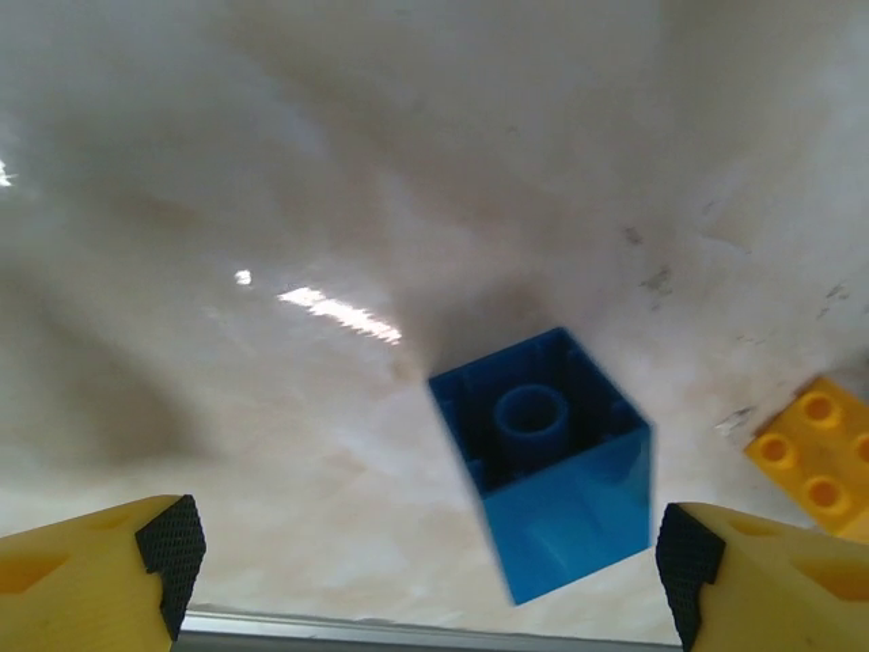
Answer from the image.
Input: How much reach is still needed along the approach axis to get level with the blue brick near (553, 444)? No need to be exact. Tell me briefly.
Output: Roughly 6 mm ahead of the tips.
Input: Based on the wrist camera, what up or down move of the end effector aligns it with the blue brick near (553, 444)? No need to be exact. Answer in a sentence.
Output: I'd say 13 mm up.
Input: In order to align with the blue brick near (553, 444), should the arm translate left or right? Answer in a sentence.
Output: I'd say right.
